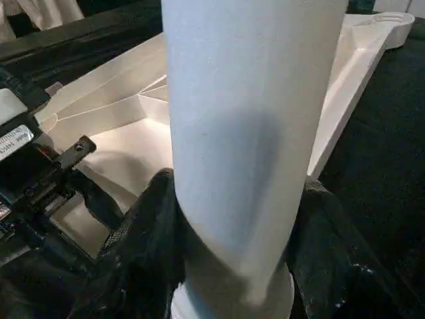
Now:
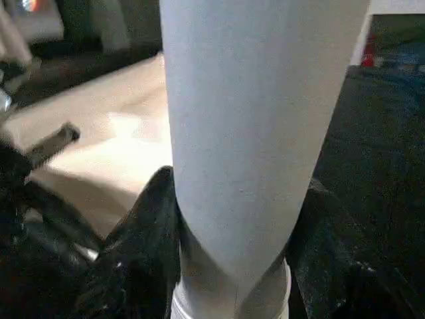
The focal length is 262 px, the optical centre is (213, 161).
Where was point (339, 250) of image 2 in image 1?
on the gripper
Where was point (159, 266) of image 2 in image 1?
on the gripper
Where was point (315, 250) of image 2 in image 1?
on the gripper
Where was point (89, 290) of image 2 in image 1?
on the gripper
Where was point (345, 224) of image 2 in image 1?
on the gripper
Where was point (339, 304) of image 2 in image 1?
on the gripper
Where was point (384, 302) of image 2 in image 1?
on the gripper
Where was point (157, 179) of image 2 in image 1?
on the gripper
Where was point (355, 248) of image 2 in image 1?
on the gripper
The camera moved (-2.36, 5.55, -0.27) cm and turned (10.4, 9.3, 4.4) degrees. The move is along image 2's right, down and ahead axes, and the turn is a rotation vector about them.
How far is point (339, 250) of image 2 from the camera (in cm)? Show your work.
In image 1: it moves with the camera, so can't triangulate
Depth by eye ≈ 5.9 cm
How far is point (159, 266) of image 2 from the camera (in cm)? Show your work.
In image 1: it moves with the camera, so can't triangulate
Depth by eye ≈ 6.1 cm
